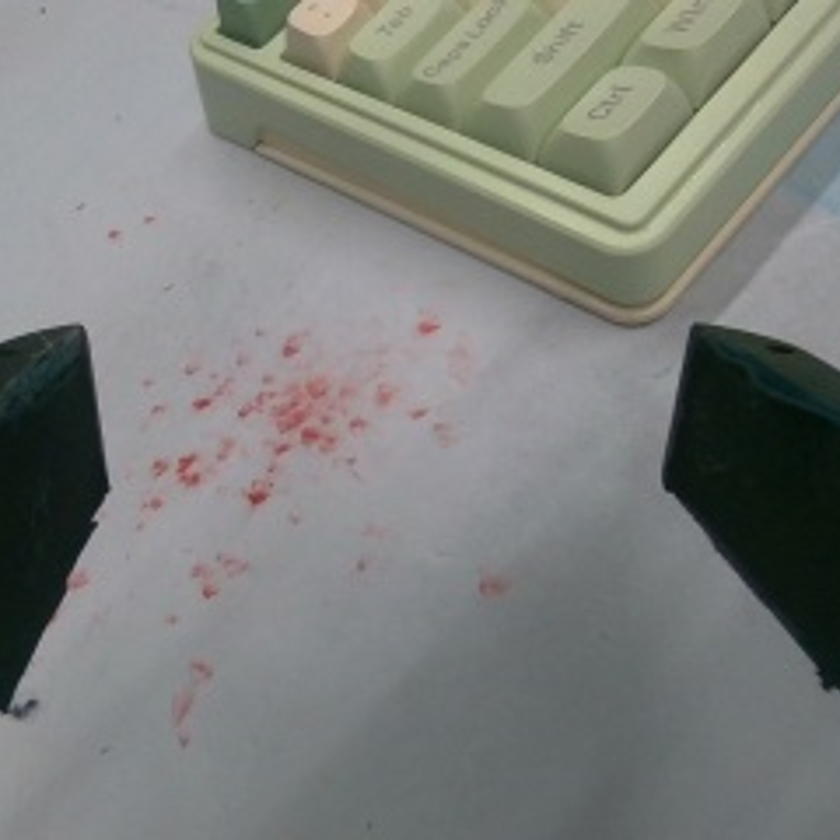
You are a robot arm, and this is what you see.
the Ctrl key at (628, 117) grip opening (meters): 0.016
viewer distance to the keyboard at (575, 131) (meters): 0.133
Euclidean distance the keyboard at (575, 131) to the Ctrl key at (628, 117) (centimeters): 0.9
